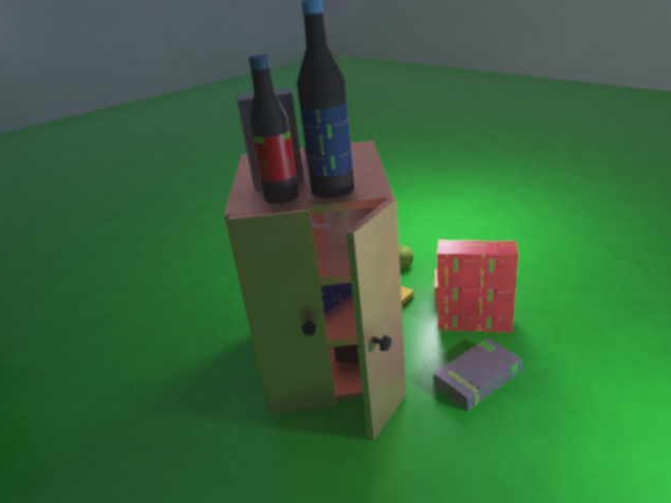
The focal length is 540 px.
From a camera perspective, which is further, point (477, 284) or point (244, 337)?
point (244, 337)

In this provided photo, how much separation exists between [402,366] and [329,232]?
0.982ft

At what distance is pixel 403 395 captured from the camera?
1.08 metres

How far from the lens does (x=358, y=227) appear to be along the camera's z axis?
2.631 ft

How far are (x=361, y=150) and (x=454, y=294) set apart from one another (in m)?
0.39

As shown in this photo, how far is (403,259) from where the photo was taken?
148.6 centimetres

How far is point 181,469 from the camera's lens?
1.00 metres

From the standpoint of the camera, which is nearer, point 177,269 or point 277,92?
point 277,92

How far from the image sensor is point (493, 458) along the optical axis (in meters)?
0.94

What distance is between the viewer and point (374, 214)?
836 millimetres

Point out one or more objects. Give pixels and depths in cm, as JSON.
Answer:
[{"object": "bottle", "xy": [272, 136], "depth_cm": 85.1}, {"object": "box", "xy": [477, 373], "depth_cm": 107.4}]

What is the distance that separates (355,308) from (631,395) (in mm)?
607

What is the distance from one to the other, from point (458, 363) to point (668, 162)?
57.73 inches

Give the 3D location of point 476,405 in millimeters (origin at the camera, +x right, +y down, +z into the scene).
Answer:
(281, 306, 1051)

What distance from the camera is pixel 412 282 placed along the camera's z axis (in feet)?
4.78

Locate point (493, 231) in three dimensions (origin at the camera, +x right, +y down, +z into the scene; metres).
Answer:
(0.497, -0.064, 1.660)

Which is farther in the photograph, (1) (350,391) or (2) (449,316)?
(2) (449,316)

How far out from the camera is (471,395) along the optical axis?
1026mm
